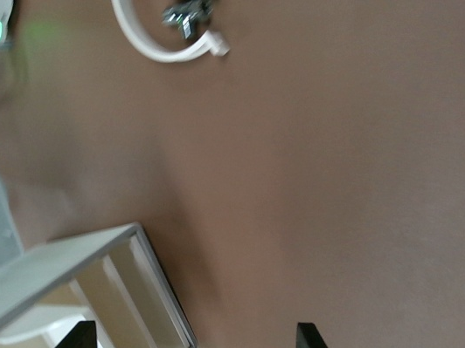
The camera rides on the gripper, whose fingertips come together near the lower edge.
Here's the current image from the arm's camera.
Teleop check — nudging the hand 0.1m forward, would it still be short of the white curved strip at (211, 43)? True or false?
True.
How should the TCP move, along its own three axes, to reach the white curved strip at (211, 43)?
Right 0.003m, up 0.233m, forward 0.235m.
